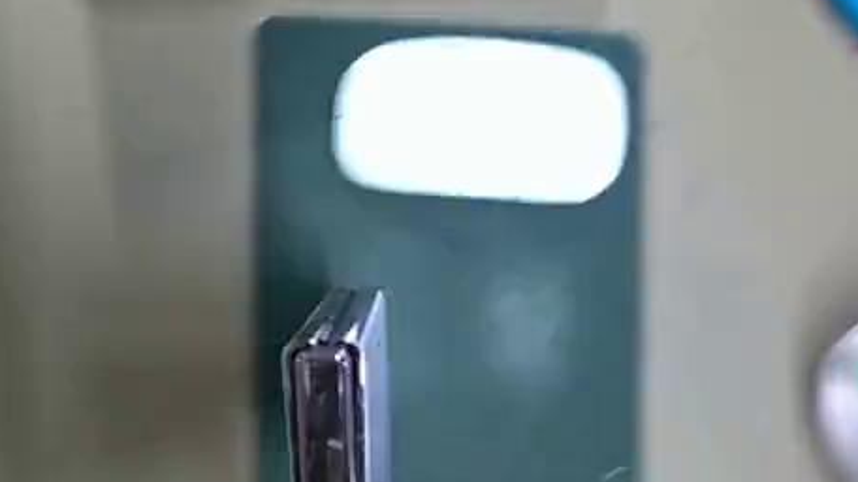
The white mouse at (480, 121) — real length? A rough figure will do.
12 centimeters
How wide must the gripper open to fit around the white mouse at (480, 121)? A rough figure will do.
6 centimeters
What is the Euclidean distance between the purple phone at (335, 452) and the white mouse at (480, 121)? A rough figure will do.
19 centimeters
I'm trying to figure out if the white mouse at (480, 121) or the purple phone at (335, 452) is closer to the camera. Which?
the purple phone
